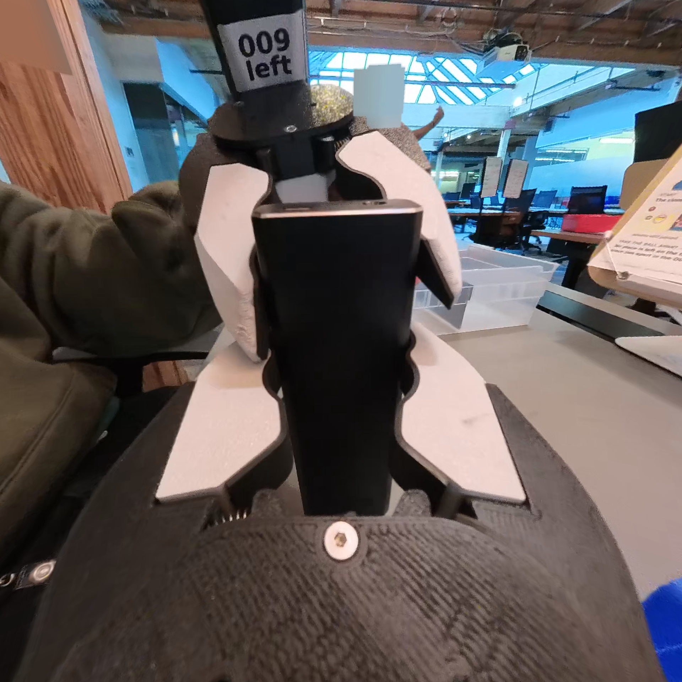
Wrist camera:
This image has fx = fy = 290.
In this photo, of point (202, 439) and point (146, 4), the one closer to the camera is point (202, 439).
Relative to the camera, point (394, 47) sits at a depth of 418.5 cm.
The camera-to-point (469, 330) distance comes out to 45.7 cm.
